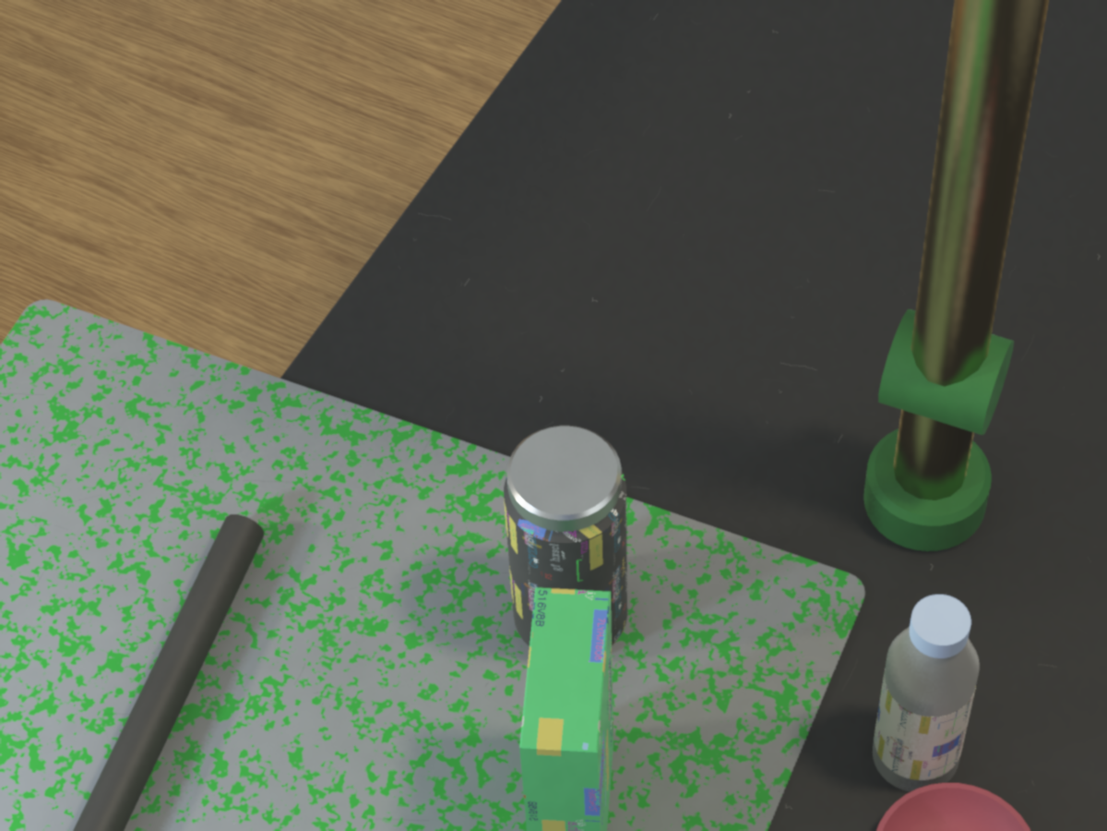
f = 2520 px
Operator: Does the box near 568,712 sit beyond the 3 ft mark from the camera? True or false?
Robot: true
Operator: How far is point 950,379 from where the picture was taken? Give it in feet.
Robot: 4.4
Operator: Which one's nearer, point 662,19 or the jar near 565,521?
Robot: jar near 565,521
Operator: If you stretched a string from the box near 568,712 straight to point 662,19, how long would it be? Give it in feet.
Robot: 2.1
